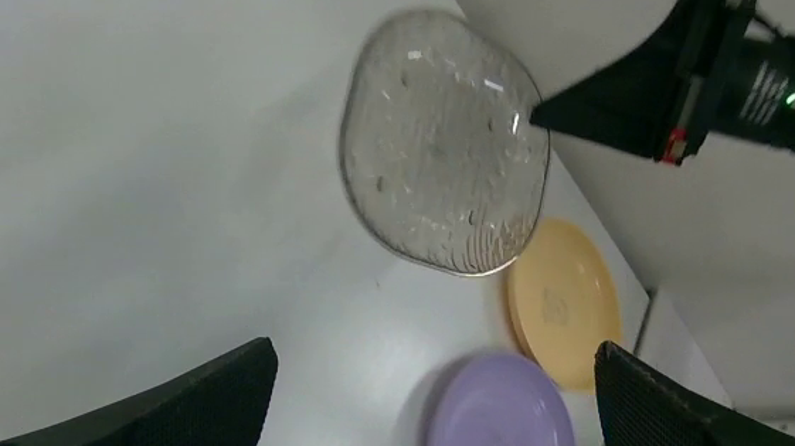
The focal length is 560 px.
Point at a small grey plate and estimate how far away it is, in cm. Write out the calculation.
Position in the image: (445, 157)
Opposite edges: (420, 263), (470, 30)
Size in the image = √((470 - 420)² + (263 - 30)²) = 238 px
Physical size ≈ 14.1 cm
Depth = focal length × physical size / size in the image = 560 × 14.1 / 238 = 33.2 cm
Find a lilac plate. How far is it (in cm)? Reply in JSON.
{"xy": [502, 445], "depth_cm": 52.7}
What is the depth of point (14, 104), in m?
0.321
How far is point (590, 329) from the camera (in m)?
0.673
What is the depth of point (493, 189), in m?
0.344
